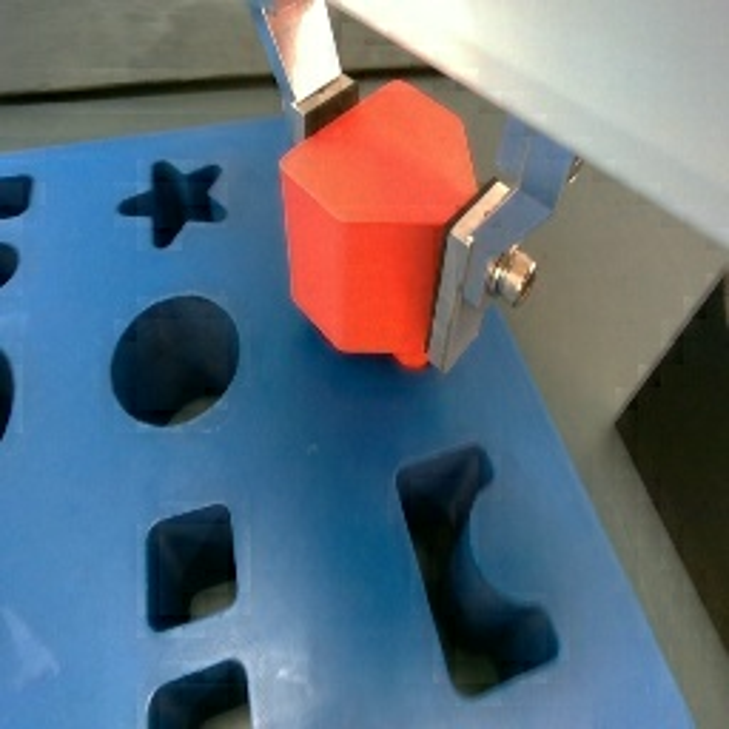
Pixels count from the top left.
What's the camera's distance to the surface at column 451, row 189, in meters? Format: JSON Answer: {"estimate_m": 0.114}
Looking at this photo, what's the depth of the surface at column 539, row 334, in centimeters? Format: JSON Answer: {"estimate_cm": 23.1}
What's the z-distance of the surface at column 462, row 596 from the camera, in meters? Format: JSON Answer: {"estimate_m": 0.133}
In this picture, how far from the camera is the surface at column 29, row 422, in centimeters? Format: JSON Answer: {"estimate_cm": 13.5}
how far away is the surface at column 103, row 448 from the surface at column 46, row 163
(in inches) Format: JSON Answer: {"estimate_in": 4.7}
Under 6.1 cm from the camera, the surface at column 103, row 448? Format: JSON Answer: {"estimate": false}
